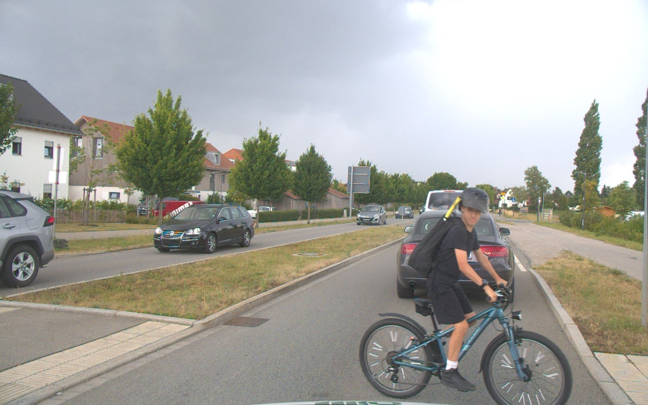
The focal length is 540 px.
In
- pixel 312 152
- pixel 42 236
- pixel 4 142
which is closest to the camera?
pixel 42 236

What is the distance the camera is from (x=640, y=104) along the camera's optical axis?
71.5 meters

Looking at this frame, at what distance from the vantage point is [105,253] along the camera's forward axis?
16.0m

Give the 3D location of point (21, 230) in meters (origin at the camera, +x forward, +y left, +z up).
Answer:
(9.37, 5.30, -0.51)

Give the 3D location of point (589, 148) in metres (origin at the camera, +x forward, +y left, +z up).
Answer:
(72.46, -34.63, 6.42)

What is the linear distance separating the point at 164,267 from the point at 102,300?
500cm

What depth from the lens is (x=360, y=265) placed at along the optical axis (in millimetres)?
13398

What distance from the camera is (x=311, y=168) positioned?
50.0 metres

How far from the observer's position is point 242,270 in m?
11.5

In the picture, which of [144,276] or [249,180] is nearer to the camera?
[144,276]

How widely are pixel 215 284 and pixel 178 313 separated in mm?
2748

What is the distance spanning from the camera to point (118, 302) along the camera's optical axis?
7.79m

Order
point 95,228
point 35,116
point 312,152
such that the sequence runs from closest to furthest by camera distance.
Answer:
1. point 95,228
2. point 35,116
3. point 312,152

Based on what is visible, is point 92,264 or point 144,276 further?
point 92,264

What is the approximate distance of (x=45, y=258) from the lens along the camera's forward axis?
9.96m

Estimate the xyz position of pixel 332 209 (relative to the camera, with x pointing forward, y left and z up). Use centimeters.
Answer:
(7808, -42, -138)

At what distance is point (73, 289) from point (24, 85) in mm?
39609

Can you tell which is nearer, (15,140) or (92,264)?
(92,264)

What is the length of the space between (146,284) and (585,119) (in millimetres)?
74281

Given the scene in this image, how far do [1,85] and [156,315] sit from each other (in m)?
14.1

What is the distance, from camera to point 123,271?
12.1 meters

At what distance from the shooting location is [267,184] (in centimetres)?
3804

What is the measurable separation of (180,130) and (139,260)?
14.1 metres
